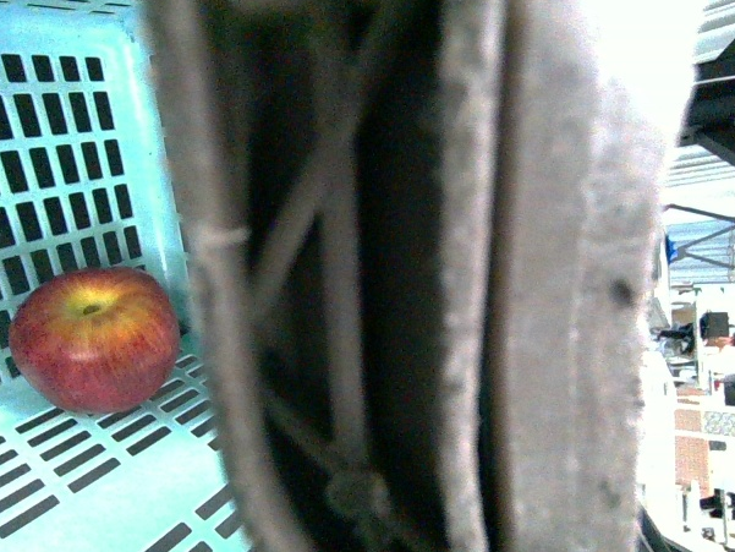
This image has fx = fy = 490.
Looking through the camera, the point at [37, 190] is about 253 mm away.
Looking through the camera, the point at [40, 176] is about 258 mm away.
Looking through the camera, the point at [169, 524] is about 210 mm away.
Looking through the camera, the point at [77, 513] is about 212 mm away.
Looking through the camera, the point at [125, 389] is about 242 mm away.
